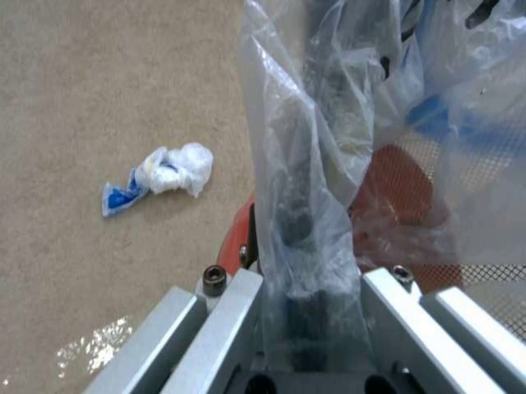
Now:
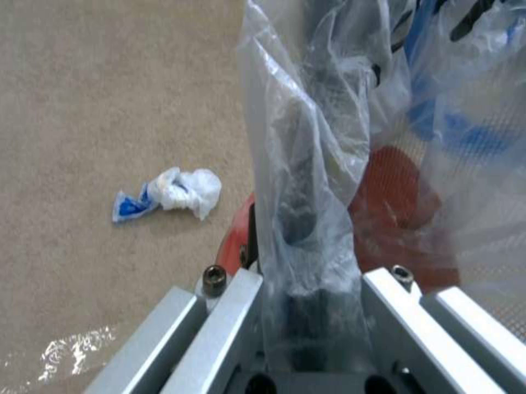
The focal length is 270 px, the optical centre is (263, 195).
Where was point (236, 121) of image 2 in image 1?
[223, 82]
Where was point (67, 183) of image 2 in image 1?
[49, 184]
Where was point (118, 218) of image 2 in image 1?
[108, 211]
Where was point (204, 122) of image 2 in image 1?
[188, 91]
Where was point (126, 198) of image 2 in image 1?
[114, 190]
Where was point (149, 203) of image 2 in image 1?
[138, 190]
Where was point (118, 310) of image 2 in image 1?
[120, 305]
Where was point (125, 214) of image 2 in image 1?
[115, 207]
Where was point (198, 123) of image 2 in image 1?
[181, 92]
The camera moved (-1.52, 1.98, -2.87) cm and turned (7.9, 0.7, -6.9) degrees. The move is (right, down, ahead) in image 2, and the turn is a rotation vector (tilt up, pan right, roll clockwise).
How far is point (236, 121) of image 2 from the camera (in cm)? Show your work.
Match in image 1: (223, 82)
Lens distortion: small, but non-square pixels can throw off triangulation
Depth by eye ≈ 68.8 cm
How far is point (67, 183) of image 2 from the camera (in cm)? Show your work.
Match in image 1: (49, 184)
Lens distortion: small
Without the rotation = (49, 184) rotated by (-7.9, -0.7, 6.9) degrees = (45, 195)
Parallax in x = 45 - 67 = -22 px
Pixels from centre = 45 - 263 = -218 px
Depth = (focal length * move right - pixels from centre * move ahead) / parallax = (270 * (-1.52) - (-218) * (-2.87)) / (-22) = (-410.4 - 625.66) / (-22) = -1036.06 / (-22) = 47.1 cm
